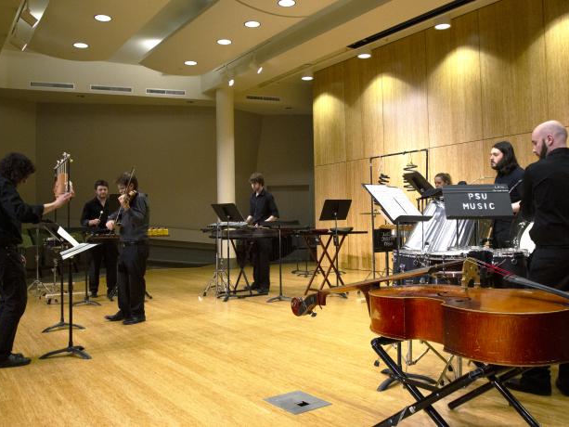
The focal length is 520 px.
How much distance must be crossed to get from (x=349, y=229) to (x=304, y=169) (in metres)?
7.24

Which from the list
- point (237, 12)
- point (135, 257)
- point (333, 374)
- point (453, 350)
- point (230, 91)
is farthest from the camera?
point (230, 91)

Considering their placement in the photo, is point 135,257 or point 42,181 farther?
point 42,181

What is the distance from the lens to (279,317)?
208 inches

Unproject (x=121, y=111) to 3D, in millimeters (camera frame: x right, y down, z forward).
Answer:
(-3525, -2194, 11254)

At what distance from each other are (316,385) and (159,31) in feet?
23.9

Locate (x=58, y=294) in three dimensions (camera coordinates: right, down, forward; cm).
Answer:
(-293, 105, 678)

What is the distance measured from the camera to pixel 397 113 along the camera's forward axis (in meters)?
8.80

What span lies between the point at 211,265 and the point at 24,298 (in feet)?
26.8

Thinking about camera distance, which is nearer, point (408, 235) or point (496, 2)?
point (408, 235)

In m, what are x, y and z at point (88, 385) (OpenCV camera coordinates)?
(-1.19, 1.05, 3.18)

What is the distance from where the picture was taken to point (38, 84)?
960cm

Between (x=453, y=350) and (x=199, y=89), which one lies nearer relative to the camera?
(x=453, y=350)

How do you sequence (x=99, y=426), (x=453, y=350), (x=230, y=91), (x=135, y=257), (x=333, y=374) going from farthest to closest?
1. (x=230, y=91)
2. (x=135, y=257)
3. (x=333, y=374)
4. (x=99, y=426)
5. (x=453, y=350)

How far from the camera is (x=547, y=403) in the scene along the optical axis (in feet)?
8.86

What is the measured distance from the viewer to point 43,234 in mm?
9638

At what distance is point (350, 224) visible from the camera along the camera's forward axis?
32.1 ft

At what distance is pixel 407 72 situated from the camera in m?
8.64

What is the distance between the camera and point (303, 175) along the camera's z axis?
533 inches

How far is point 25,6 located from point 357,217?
612 cm

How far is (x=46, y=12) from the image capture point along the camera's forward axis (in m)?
6.50

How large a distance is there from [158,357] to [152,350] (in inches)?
9.7

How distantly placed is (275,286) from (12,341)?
453 centimetres
